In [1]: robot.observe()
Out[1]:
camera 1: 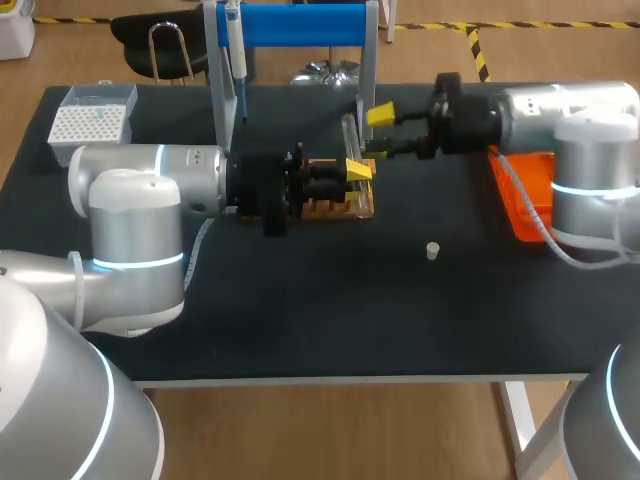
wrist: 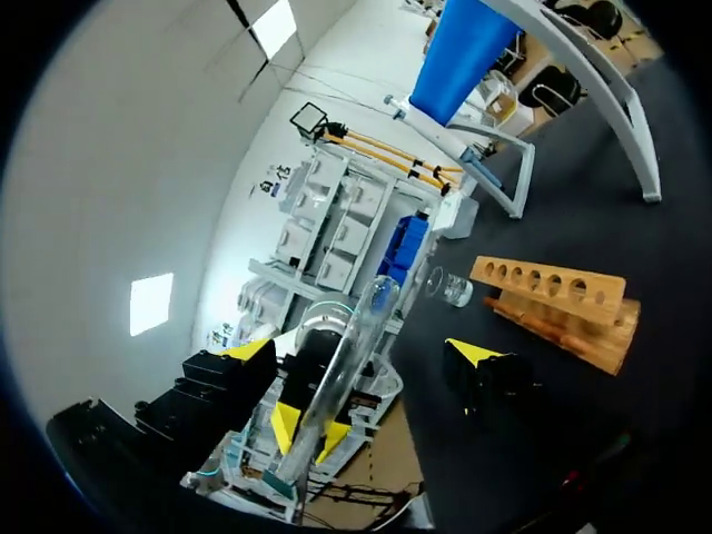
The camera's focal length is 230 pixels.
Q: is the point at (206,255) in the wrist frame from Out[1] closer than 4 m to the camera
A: Yes.
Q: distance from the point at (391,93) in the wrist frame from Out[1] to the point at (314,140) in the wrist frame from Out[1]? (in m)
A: ~1.46 m.
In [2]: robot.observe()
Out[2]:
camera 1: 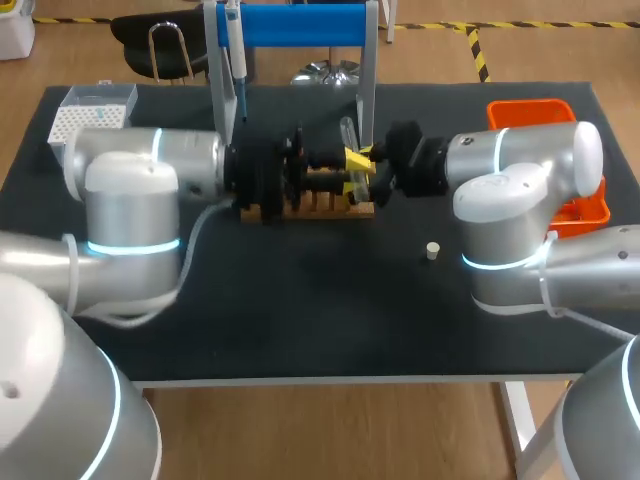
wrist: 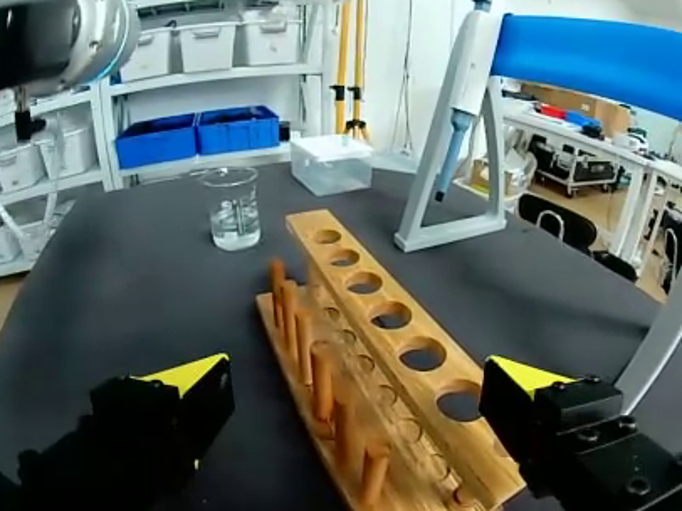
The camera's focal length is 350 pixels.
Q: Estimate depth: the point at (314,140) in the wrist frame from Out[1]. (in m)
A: ~1.61 m.
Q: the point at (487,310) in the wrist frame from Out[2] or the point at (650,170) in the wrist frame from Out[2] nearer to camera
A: The point at (487,310) in the wrist frame from Out[2].
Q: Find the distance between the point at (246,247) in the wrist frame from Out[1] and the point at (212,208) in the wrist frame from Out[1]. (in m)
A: ~0.61 m.
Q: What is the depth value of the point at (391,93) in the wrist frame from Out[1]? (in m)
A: ~2.28 m.
